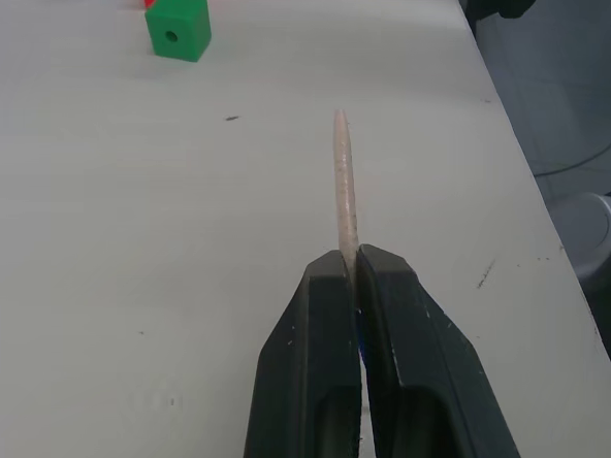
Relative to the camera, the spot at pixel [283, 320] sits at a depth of 0.07 m.
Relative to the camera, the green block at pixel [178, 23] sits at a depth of 0.24 m.
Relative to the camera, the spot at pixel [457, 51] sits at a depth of 0.29 m.
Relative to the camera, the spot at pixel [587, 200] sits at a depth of 0.36 m.
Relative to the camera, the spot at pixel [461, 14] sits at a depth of 0.32 m.
